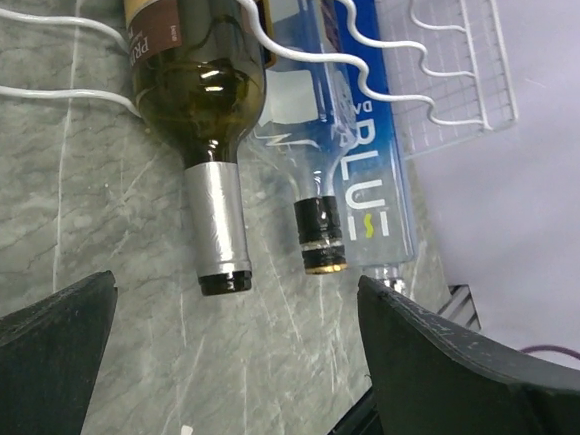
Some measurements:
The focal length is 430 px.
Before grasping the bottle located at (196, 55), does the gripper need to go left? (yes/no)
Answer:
Yes.
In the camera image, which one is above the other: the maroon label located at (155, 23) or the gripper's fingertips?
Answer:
The maroon label located at (155, 23) appears above the gripper's fingertips in the camera image.
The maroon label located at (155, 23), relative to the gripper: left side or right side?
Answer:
Pretty sure it's left.
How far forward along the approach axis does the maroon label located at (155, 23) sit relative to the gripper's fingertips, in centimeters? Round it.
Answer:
Around 13cm to go.
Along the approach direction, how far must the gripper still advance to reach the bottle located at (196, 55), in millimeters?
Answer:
The bottle located at (196, 55) is 121mm ahead.
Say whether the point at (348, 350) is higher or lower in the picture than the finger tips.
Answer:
The point at (348, 350) is lower in the picture.
